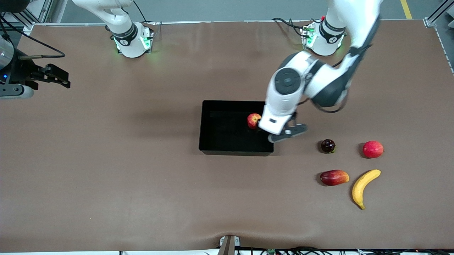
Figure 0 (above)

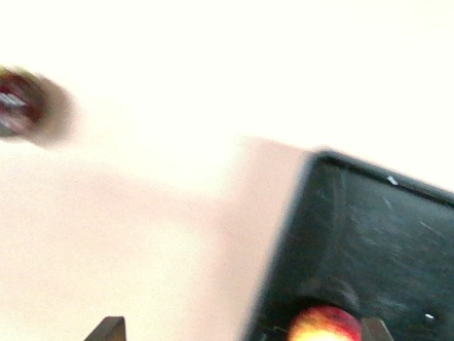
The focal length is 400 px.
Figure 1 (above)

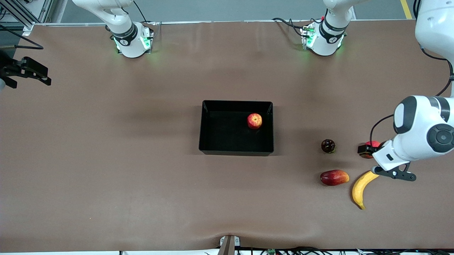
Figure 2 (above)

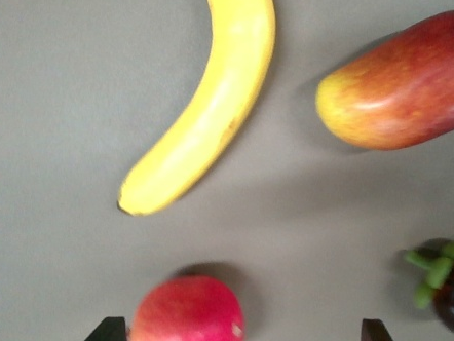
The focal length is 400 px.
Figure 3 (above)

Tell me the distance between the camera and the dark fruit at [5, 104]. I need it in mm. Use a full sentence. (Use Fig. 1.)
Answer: The camera is separated from the dark fruit at [5, 104] by 351 millimeters.
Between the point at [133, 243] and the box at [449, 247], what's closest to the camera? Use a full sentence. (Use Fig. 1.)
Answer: Comparing how far the point at [133, 243] and the box at [449, 247] are from the camera, the nearer is the box at [449, 247].
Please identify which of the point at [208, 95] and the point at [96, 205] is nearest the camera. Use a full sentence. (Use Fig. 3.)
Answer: Depth-wise, of the point at [208, 95] and the point at [96, 205], the nearer is the point at [208, 95].
